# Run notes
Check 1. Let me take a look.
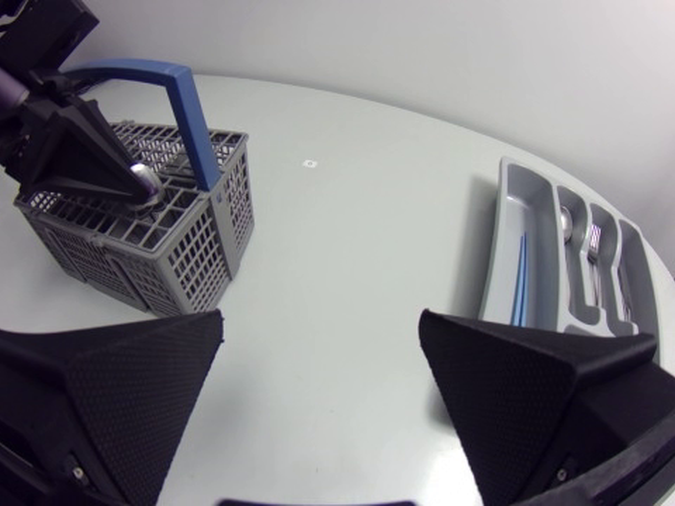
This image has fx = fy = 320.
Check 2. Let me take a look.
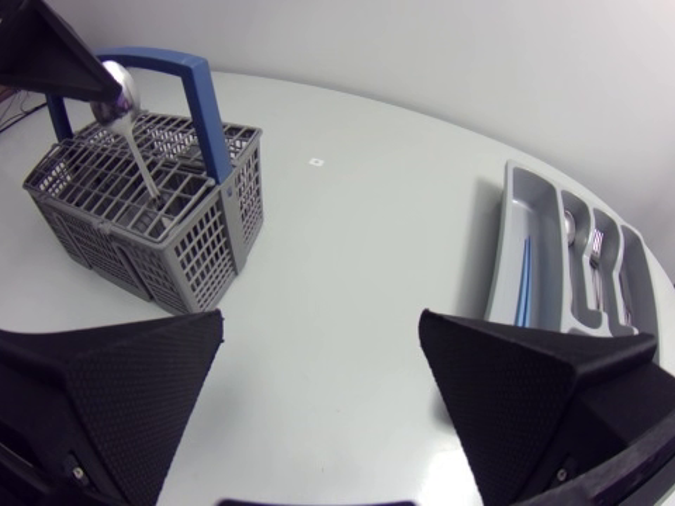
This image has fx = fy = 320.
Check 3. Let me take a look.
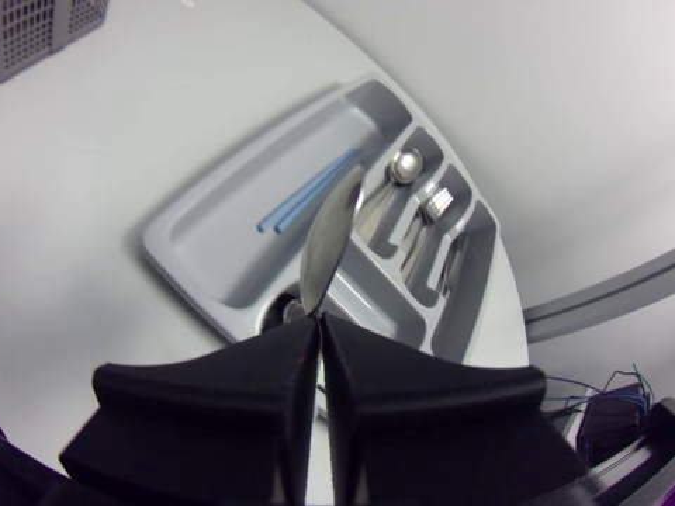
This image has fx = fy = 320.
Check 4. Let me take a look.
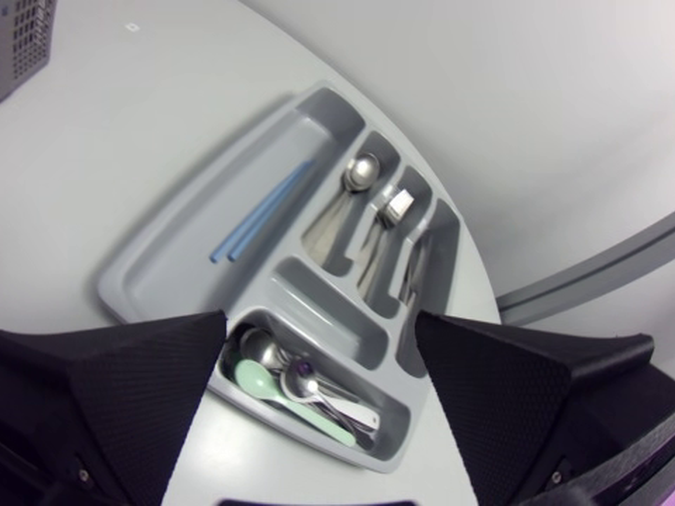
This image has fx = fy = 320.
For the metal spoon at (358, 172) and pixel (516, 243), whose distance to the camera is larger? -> pixel (516, 243)
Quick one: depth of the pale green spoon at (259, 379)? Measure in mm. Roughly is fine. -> 213
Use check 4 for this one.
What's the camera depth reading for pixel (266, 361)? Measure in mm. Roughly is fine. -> 227
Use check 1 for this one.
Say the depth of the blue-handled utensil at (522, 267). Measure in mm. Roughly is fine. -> 342
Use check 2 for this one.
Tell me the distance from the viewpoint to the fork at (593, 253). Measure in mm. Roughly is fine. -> 366
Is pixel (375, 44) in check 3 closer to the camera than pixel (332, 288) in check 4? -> no
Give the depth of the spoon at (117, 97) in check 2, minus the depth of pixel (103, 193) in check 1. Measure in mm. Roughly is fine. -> -37
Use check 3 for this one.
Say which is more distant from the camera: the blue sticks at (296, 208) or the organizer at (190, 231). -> blue sticks
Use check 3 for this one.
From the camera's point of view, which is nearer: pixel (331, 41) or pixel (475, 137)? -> pixel (331, 41)
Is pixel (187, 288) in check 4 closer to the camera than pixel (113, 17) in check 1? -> yes
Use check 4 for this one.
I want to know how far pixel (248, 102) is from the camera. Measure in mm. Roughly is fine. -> 351
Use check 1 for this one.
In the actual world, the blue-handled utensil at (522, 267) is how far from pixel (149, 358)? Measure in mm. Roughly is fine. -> 386
